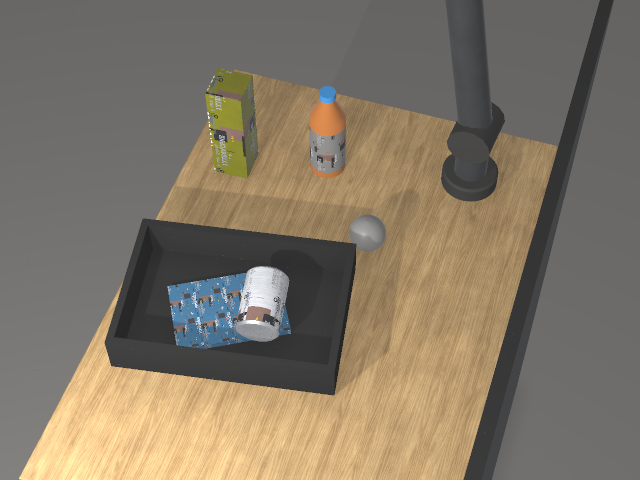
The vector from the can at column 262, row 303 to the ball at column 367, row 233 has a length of 0.24 m.
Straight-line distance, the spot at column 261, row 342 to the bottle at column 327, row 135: 0.40 m.
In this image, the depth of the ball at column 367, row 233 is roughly 2.08 m.
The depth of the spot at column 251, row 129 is 2.18 m.
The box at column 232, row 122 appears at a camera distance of 2.12 m.
